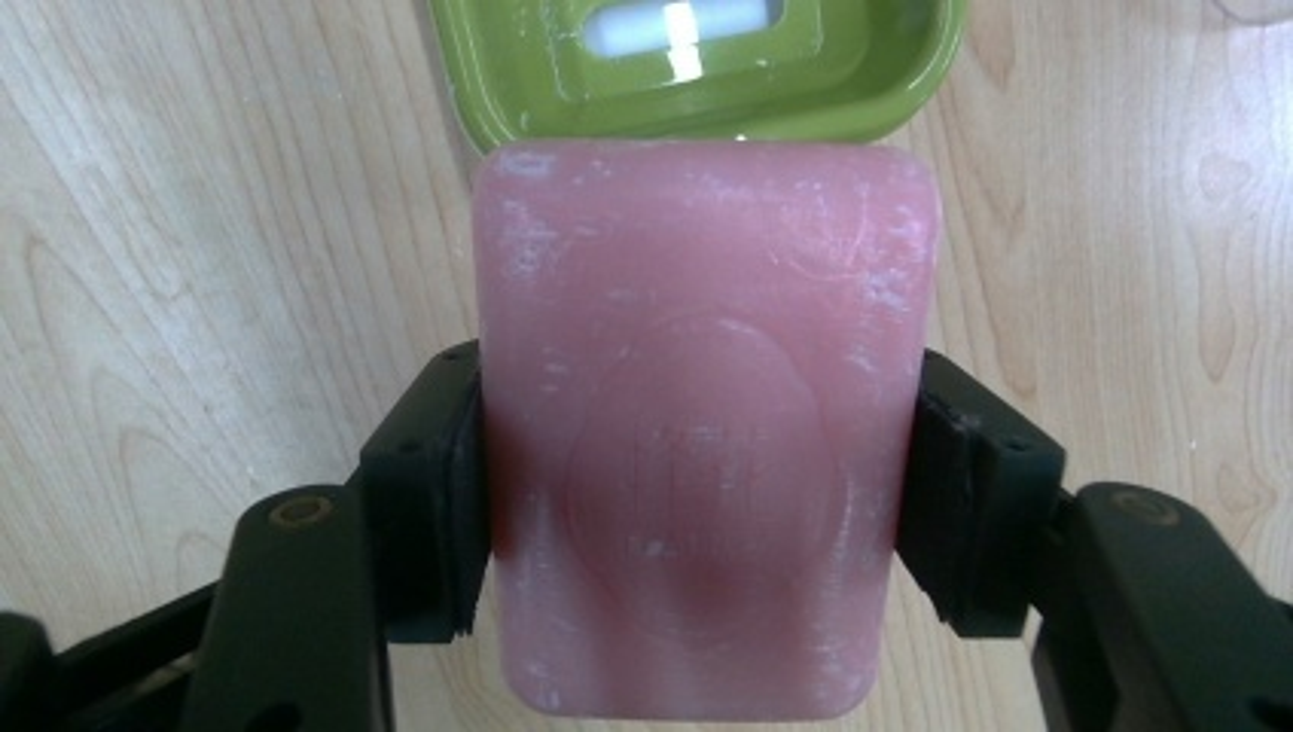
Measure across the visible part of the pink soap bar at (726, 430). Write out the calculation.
Real size: about 4.9 cm
Opposite edges: (486, 430), (907, 430)
Size in pixels = 907 - 486 = 421 px
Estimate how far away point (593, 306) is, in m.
0.070
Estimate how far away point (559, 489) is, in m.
0.077
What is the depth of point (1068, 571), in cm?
6.7
